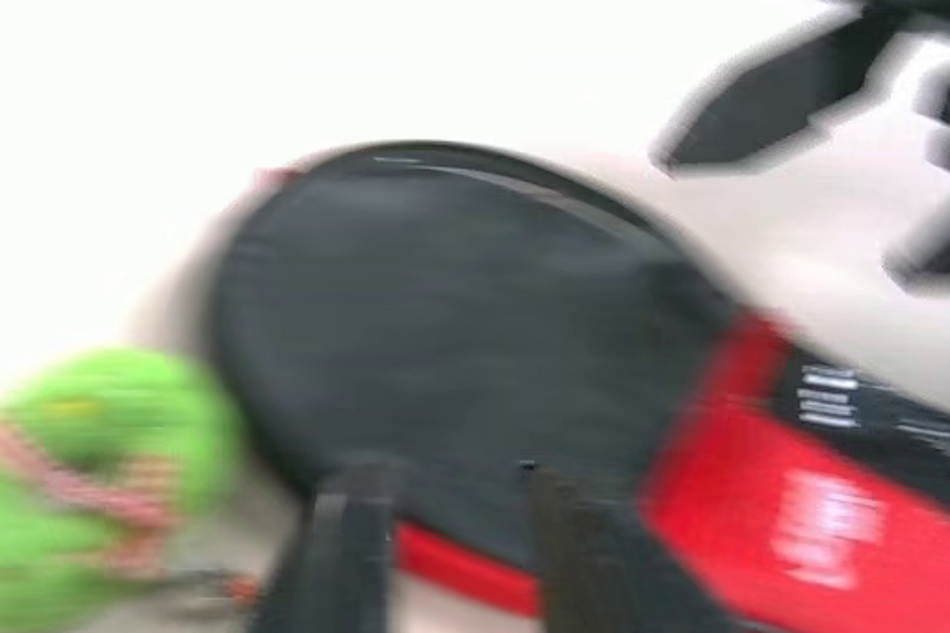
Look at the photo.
To set a cup down as far from the fuzzy green plush charm as possible, which side of the image should it go on, left or right?
Answer: right
Which piece, right or left, would the fuzzy green plush charm land in if the picture were sliced top to bottom at a point between the fuzzy green plush charm and the white logo?
Answer: left
Would a negative result for the width of the white logo minus the width of the fuzzy green plush charm indicate a calculation mistake?
Answer: no
The white logo would end up on which side, right or left, if the picture were turned through 360°?
Answer: right
If a lidar swept both from the same distance, which of the fuzzy green plush charm or the white logo would it hit with more beams?
Answer: the fuzzy green plush charm
